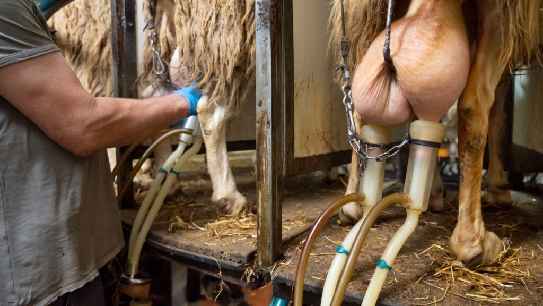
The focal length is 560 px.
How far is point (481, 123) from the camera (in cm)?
118.9
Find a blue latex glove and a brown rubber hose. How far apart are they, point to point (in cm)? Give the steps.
Blue latex glove: pixel (191, 99), depth ≈ 150.8 cm
Brown rubber hose: pixel (146, 156), depth ≈ 154.0 cm
Offset across the image ≈ 20.1 cm
Depth offset = 154.0 - 150.8 = 3.2 cm
Total distance = sqrt(offset across the image^2 + depth offset^2) = sqrt(20.1^2 + 3.2^2) = 20.4 cm
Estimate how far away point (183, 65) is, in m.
1.63
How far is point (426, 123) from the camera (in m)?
1.14
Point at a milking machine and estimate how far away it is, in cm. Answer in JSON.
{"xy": [150, 212], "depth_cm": 145.7}
